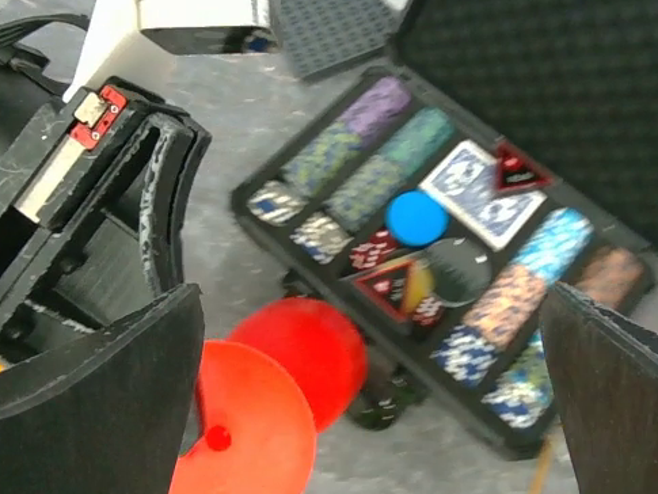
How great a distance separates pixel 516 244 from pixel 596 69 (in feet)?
0.541

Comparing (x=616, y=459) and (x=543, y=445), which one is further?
(x=543, y=445)

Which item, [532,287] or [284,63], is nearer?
[532,287]

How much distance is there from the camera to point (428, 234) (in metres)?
0.498

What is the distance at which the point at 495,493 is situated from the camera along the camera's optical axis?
477 mm

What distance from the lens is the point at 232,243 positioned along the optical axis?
0.565 meters

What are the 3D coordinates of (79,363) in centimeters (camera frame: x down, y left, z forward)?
(1.8, 3.9, 9.7)

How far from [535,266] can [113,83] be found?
1.236ft

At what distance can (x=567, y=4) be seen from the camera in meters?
0.472

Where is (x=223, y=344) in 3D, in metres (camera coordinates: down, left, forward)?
(0.036, 0.039, 0.226)

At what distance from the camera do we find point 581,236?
19.09 inches

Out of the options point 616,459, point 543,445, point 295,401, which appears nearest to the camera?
point 616,459

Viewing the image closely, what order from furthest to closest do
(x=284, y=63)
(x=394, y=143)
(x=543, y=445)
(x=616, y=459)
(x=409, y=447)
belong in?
1. (x=284, y=63)
2. (x=394, y=143)
3. (x=409, y=447)
4. (x=543, y=445)
5. (x=616, y=459)

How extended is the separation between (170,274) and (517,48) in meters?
0.415

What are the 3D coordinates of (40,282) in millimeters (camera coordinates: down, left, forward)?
(12, 96, 204)

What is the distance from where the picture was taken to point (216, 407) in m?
0.227

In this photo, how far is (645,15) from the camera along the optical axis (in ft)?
1.440

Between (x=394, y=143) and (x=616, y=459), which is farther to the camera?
(x=394, y=143)

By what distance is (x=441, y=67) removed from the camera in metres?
0.555

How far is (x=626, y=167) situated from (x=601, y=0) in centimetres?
14.2

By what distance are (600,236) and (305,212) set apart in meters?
0.257

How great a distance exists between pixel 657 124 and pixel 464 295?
217 millimetres

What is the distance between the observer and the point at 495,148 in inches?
20.59
